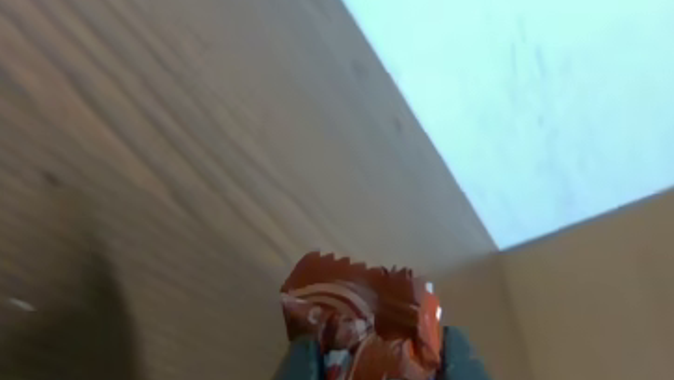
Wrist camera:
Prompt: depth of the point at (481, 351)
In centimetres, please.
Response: I'd estimate 55 cm.

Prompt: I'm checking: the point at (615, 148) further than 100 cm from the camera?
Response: nope

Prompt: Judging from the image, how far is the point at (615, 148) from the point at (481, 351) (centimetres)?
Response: I get 38 cm.

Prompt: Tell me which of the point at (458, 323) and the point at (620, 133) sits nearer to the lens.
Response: The point at (458, 323) is closer to the camera.

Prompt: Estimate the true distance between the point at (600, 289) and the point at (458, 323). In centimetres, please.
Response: Roughly 44 cm in a straight line.

